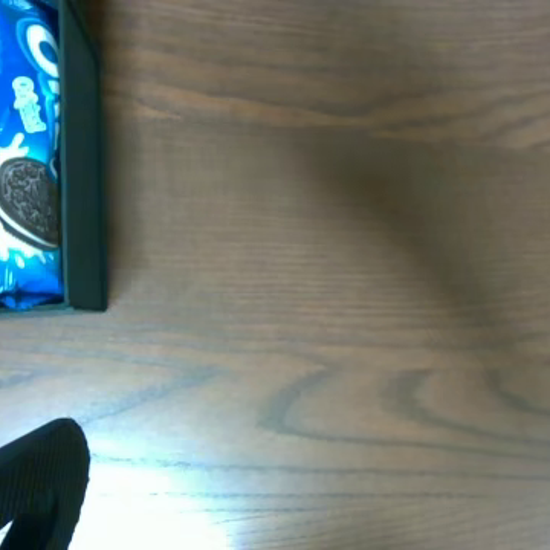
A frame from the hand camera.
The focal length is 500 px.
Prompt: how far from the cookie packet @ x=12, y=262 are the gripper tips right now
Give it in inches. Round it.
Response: Around 8 inches.

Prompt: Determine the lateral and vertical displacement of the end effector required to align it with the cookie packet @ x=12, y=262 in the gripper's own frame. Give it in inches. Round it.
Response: Left: 6 inches; down: 1 inch.

